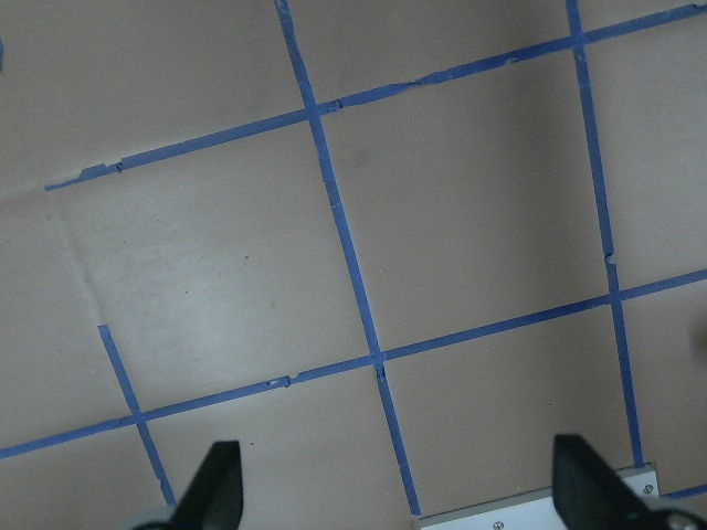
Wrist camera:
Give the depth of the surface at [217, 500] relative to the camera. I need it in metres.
0.121
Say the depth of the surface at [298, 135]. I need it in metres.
0.454
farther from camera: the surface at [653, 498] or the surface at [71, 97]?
surface at [653, 498]
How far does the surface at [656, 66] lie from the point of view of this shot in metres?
0.446
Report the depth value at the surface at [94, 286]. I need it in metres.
0.482
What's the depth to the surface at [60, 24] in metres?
0.429
